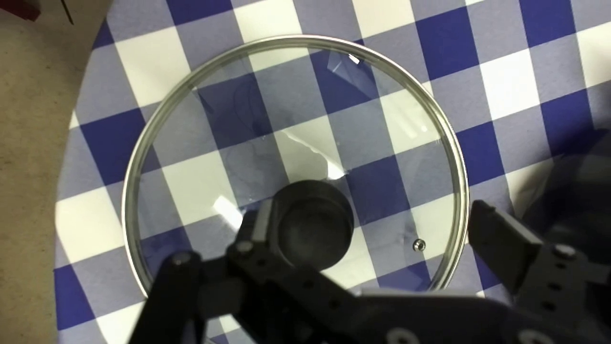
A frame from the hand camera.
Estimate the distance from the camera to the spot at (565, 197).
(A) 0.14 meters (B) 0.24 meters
B
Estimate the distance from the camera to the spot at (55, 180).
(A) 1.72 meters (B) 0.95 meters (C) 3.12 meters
B
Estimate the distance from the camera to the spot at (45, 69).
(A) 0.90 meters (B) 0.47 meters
A
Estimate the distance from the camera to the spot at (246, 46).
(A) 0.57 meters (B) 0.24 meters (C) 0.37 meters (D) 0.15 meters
B
